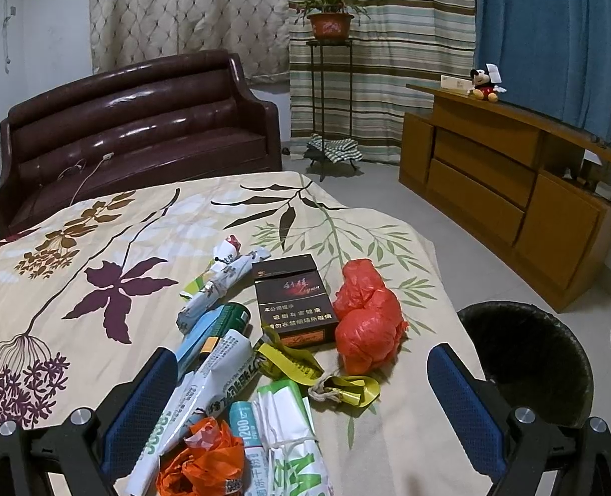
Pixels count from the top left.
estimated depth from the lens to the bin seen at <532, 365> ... 0.366 m
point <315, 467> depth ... 0.127 m
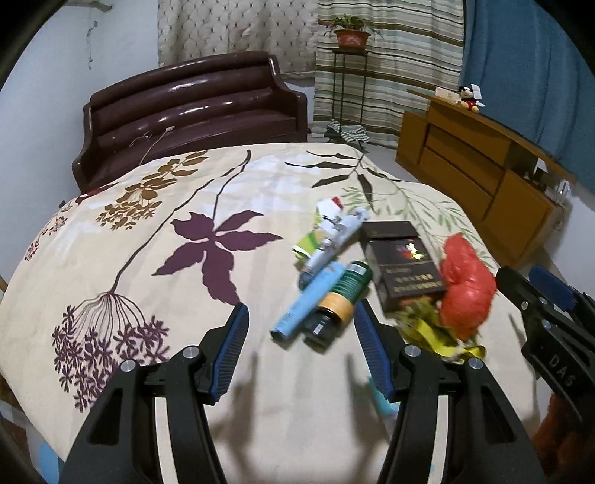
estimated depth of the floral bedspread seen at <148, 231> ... 0.234 m
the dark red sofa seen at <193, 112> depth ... 1.516 m
